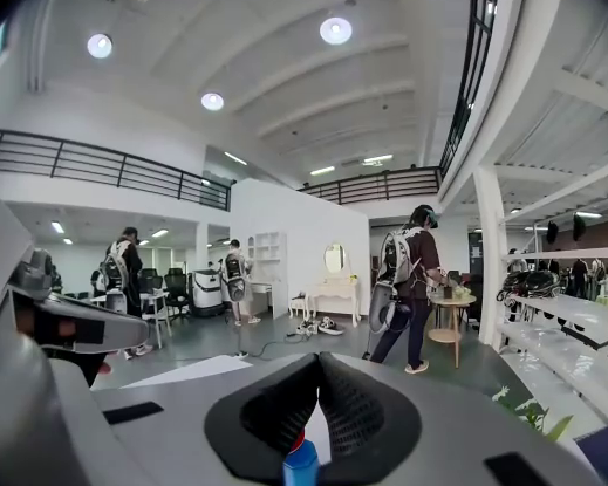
In this image, the depth of pixel (278,322) is roughly three hundred thirty-one centimetres.
Depth-wise, of pixel (393,153) and pixel (183,198), the nearer is pixel (183,198).
Pixel (270,162) has a depth from the camera of seven hundred twenty centimetres.
Between pixel (477,327) and pixel (333,309), the greater distance from the camera belongs to pixel (333,309).
The camera depth at pixel (468,315) is two hundred eighteen centimetres.
From pixel (393,153) to pixel (270,162) it is five hundred thirty-seven centimetres.
